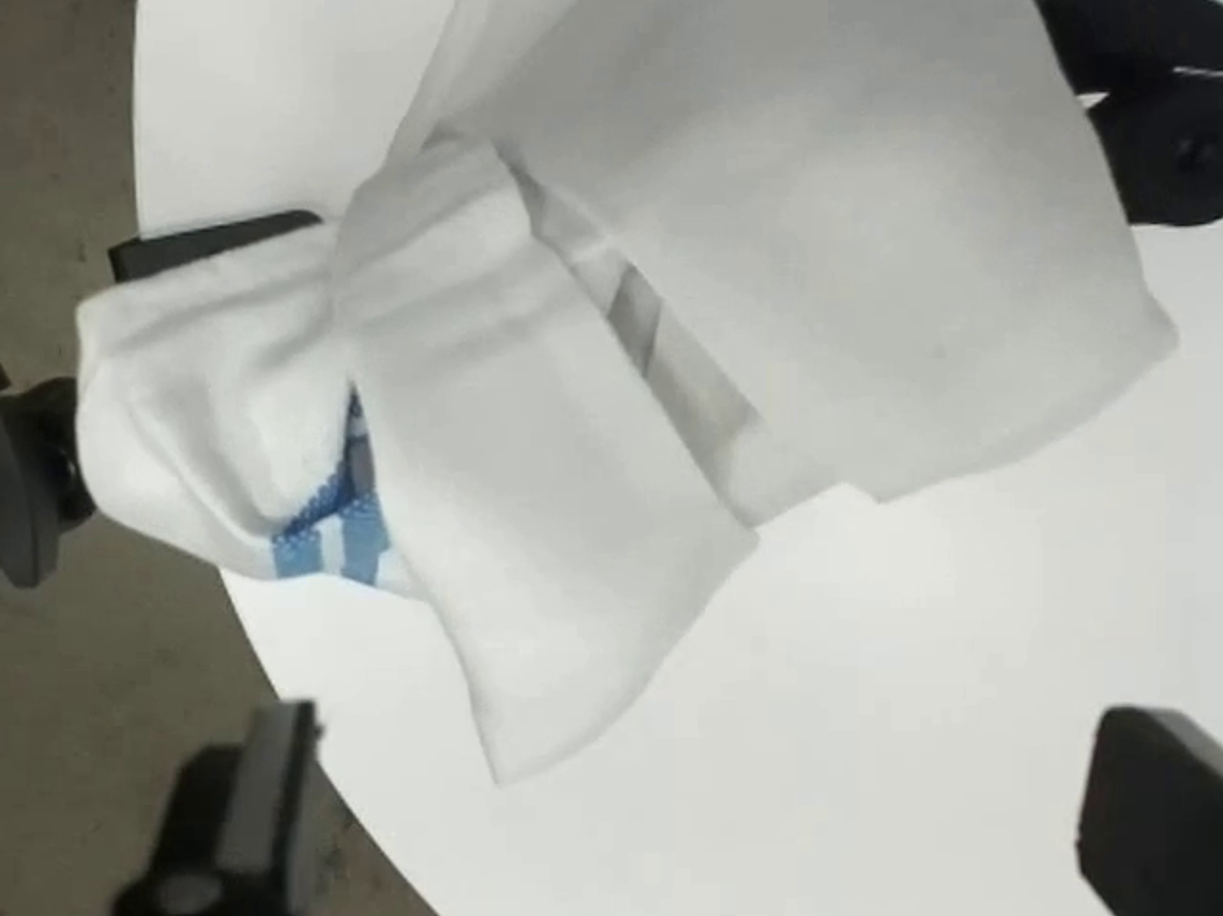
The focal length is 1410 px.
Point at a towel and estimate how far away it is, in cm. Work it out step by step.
Pixel: (731, 273)
Endpoints: (244, 572), (1049, 49)
Size in the image = sqrt((1049 - 244)^2 + (572 - 49)^2) = 960 px
True size ≈ 16.8 cm
Depth = focal length * true size / size in the image = 1410 * 16.8 / 960 = 24.7 cm
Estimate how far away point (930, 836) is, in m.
0.584
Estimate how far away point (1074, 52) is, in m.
0.242
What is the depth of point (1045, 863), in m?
0.578
